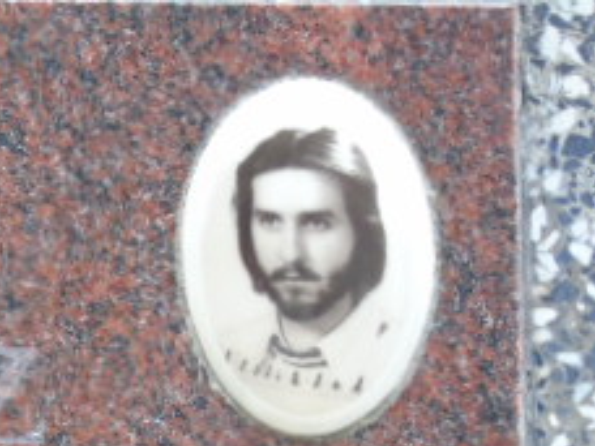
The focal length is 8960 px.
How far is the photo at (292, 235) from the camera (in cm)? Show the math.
Edges: (306, 75), (306, 438)
True span ~ 12.3 cm
Apparent span = 438 - 75 = 363 px
Distance from the camera = focal length * true span / apparent span = 8960 * 12.3 / 363 = 303.6 cm
